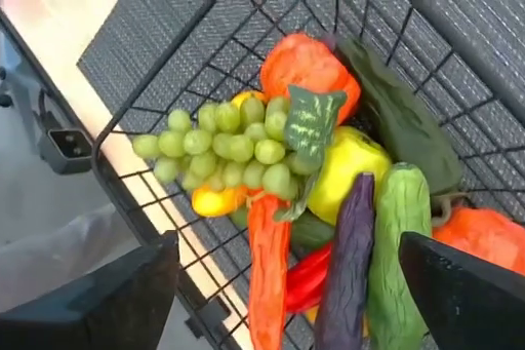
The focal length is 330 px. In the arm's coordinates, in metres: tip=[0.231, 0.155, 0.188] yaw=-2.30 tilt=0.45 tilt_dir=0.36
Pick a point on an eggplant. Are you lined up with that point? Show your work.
Eggplant: pixel (339, 321)
Going straight down, the gripper lands at: (351, 189)
Gap right in the image ≈ -0.001 m
Gap up in the image ≈ -0.085 m
Image right, in the arm's axes = (cos(yaw), sin(yaw)) = (cos(-2.30), sin(-2.30)) = (-0.666, -0.746)
Image up, in the arm's axes = (-sin(yaw), cos(yaw)) = (0.746, -0.666)
Move = gap right × image right + gap up × image up = -0.001 × (-0.666, -0.746) + (-0.085) × (0.746, -0.666) = (-0.063, 0.057) m
Target = tip + move = (0.231, 0.155) + (-0.063, 0.057) = (0.168, 0.212) m
Length of the move = √((-0.063)² + 0.057²) = 0.085 m
Lined up (within 0.02 m)? 0.085 ≥ 0.02, so no
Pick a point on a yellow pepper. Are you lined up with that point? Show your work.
Yellow pepper: pixel (355, 155)
Going straight down, the gripper lands at: (351, 189)
Gap right in the image ≈ 0.000 m
Gap up in the image ≈ 0.021 m
Image right, in the arm's axes = (cos(yaw), sin(yaw)) = (cos(-2.30), sin(-2.30)) = (-0.666, -0.746)
Image up, in the arm's axes = (-sin(yaw), cos(yaw)) = (0.746, -0.666)
Move = gap right × image right + gap up × image up = 0.000 × (-0.666, -0.746) + 0.021 × (0.746, -0.666) = (0.016, -0.014) m
Target = tip + move = (0.231, 0.155) + (0.016, -0.014) = (0.247, 0.141) m
Length of the move = √(0.016² + (-0.014)²) = 0.021 m
Lined up (within 0.02 m)? 0.021 ≥ 0.02, so no
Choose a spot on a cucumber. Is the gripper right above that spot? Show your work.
Cucumber: pixel (396, 323)
Going straight down, the gripper lands at: (351, 189)
Gap right in the image ≈ 0.034 m
Gap up in the image ≈ -0.081 m
Image right, in the arm's axes = (cos(yaw), sin(yaw)) = (cos(-2.30), sin(-2.30)) = (-0.666, -0.746)
Image up, in the arm's axes = (-sin(yaw), cos(yaw)) = (0.746, -0.666)
Move = gap right × image right + gap up × image up = 0.034 × (-0.666, -0.746) + (-0.081) × (0.746, -0.666) = (-0.083, 0.029) m
Target = tip + move = (0.231, 0.155) + (-0.083, 0.029) = (0.148, 0.184) m
Length of the move = √((-0.083)² + 0.029²) = 0.088 m
Lined up (within 0.02 m)? 0.088 ≥ 0.02, so no
